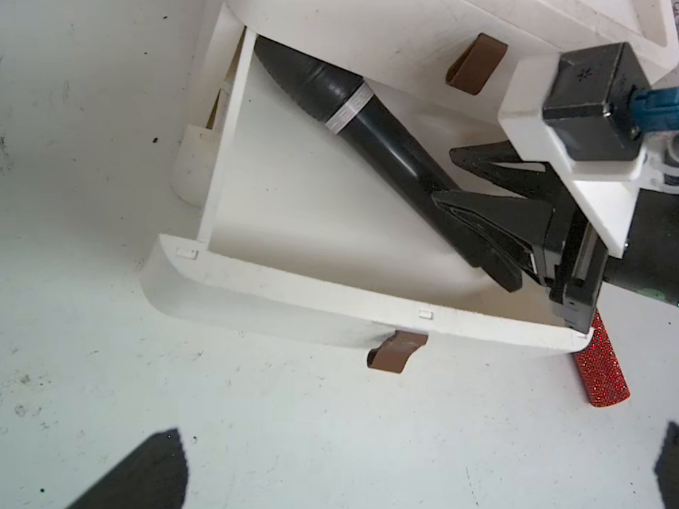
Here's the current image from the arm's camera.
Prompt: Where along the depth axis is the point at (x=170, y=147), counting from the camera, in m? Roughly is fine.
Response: around 0.39 metres

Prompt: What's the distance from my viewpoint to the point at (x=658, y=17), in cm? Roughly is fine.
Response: around 26 centimetres

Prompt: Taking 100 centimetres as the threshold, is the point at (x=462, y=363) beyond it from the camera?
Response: no

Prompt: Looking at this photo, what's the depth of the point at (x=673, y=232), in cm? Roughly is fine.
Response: around 20 centimetres

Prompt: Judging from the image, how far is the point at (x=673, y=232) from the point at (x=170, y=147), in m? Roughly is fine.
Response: around 0.34 metres

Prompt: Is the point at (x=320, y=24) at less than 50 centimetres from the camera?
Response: yes

